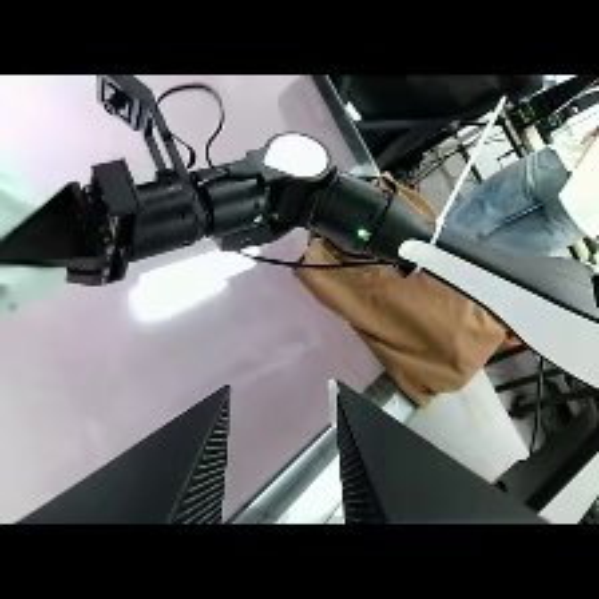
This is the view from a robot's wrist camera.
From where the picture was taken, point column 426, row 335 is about 89.3 centimetres away.
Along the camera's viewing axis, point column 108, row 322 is 56.0 centimetres out.
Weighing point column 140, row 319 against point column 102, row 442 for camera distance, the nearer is point column 102, row 442.
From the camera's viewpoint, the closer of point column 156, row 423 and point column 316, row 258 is point column 156, row 423.
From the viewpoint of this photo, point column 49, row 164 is 58.3 centimetres away.
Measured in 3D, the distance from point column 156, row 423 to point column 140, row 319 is 9.9 centimetres.
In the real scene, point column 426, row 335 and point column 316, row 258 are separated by 19.6 centimetres, point to point.
